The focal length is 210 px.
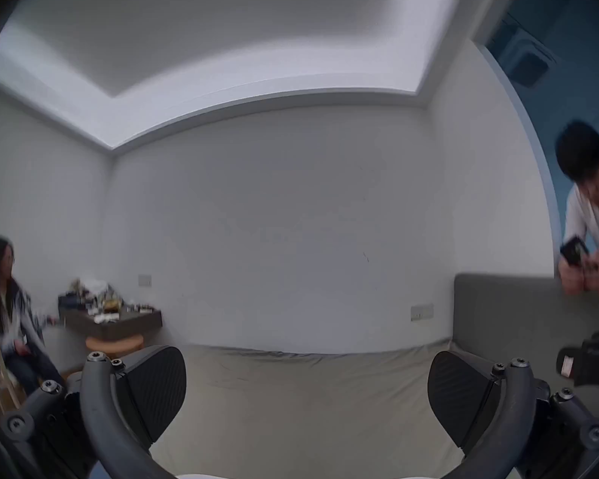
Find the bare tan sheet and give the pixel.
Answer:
[297, 446]

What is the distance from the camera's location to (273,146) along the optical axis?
59.72 inches

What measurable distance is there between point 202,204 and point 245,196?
356 mm

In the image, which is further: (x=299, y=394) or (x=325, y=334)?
(x=325, y=334)

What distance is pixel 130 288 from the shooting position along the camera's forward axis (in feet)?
4.996

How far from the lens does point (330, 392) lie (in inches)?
33.08

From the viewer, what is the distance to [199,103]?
5.083 ft

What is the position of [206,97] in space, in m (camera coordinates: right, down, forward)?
(-0.854, -1.278, 1.550)

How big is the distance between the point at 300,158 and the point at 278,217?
18.14 inches

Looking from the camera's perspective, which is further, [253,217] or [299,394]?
[253,217]

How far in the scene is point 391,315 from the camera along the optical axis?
1297 mm

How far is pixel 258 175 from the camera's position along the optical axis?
59.03 inches

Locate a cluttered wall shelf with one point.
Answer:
(114, 312)

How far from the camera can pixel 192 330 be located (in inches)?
56.00

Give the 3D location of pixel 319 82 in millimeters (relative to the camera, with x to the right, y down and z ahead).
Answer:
(148, -1297, 1462)

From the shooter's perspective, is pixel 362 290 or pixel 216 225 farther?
pixel 216 225

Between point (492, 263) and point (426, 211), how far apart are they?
61.7 centimetres

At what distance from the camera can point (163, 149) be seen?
1.638 metres

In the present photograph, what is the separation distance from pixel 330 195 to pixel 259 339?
110.6cm
